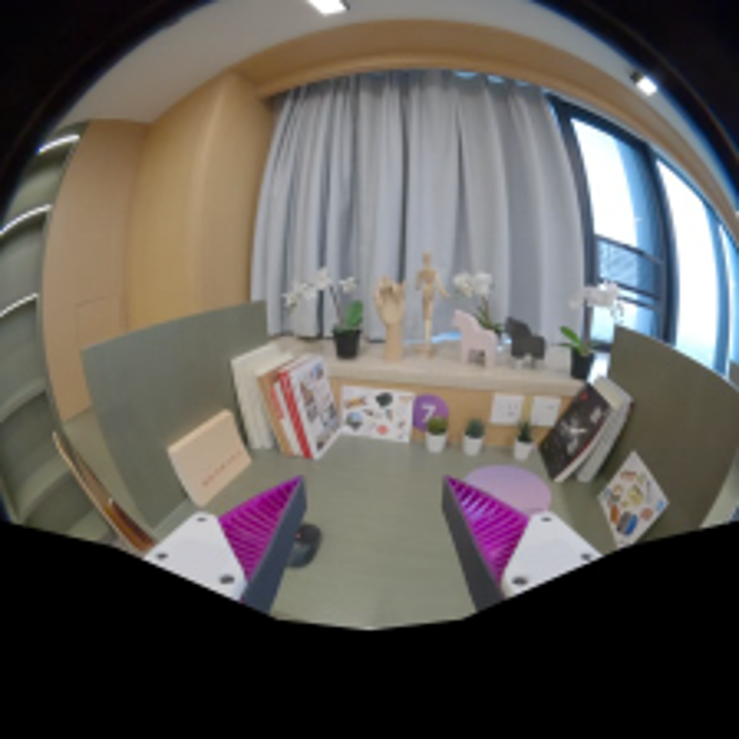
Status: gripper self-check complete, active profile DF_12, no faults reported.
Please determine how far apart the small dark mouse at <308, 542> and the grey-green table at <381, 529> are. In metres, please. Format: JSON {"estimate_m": 0.148}
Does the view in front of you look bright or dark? Bright
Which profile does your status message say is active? The active profile is DF_12.
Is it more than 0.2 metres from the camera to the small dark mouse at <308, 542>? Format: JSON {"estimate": true}
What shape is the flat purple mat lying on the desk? Round
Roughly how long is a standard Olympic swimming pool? 50 metres
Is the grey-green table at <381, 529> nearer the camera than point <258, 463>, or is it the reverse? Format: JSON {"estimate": "grey-green table at <381, 529>"}
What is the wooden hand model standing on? The ledge behind the desk
